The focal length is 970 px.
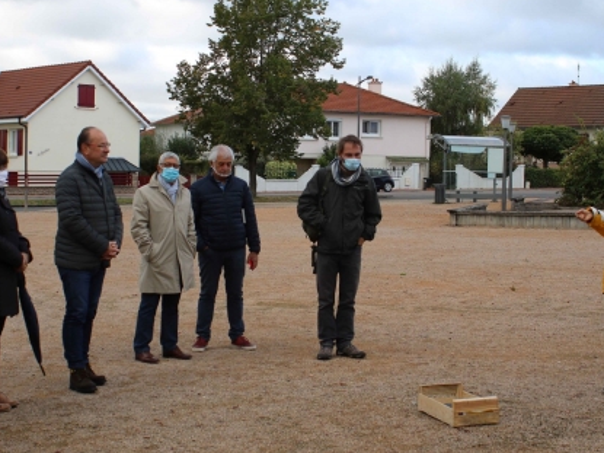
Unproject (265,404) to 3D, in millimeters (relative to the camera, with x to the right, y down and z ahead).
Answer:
(-251, 1222, 6711)

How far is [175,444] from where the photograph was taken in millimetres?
5756

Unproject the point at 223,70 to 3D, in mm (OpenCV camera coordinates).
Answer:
(-3920, -7769, 48438)

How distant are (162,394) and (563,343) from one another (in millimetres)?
4046

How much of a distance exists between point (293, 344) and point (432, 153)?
205 feet

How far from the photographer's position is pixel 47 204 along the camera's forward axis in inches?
1577

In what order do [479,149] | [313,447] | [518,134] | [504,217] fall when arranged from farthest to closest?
[518,134]
[479,149]
[504,217]
[313,447]

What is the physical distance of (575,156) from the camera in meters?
28.0

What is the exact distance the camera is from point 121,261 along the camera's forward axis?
1669cm

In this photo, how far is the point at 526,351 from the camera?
8.71 meters

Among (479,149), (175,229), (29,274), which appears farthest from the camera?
(479,149)

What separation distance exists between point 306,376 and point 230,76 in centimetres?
4169

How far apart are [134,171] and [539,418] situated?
49.5 m

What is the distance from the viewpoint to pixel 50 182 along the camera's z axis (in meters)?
52.2

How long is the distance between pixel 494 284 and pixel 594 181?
15.5 metres

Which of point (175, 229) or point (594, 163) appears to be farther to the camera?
point (594, 163)

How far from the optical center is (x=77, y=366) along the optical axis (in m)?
7.14

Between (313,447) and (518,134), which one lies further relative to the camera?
(518,134)

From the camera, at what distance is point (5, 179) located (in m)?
6.56

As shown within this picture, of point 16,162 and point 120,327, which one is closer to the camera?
point 120,327

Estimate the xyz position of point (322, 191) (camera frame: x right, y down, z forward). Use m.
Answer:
(0.18, -0.31, 8.54)

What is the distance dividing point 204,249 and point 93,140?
74.4 inches

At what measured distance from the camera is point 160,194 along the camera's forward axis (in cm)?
841
